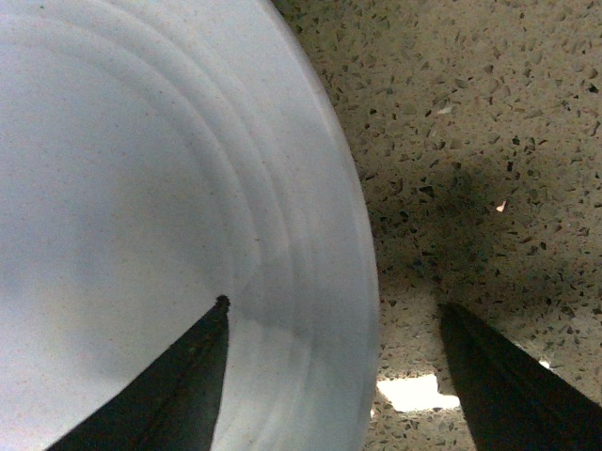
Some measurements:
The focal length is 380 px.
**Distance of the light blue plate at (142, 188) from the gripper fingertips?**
6.6 centimetres

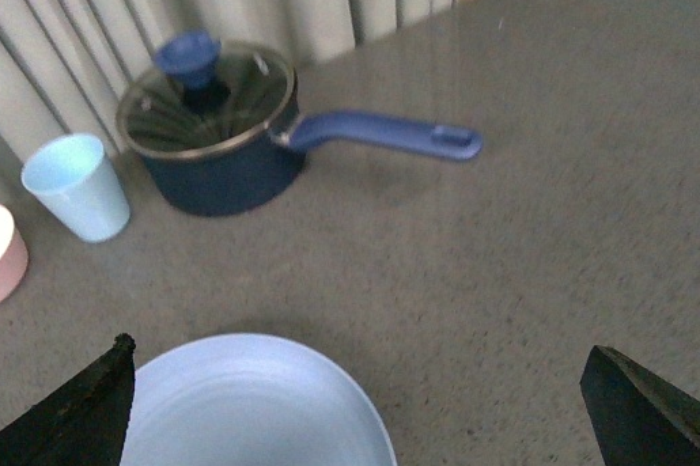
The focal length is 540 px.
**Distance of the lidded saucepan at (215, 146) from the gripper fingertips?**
37.1 centimetres

